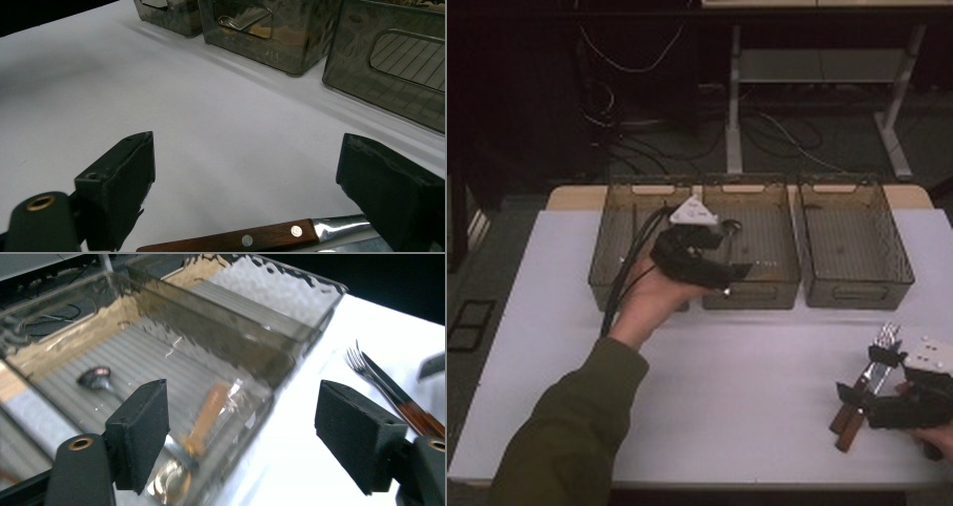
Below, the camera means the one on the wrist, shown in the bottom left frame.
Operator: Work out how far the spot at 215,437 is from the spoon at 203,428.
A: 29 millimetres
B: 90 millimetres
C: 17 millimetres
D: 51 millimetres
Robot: C: 17 millimetres
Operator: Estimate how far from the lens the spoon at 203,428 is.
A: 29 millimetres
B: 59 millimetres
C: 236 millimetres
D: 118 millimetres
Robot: C: 236 millimetres
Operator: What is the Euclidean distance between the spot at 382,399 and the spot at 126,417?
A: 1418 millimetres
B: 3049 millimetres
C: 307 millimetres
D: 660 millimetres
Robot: C: 307 millimetres
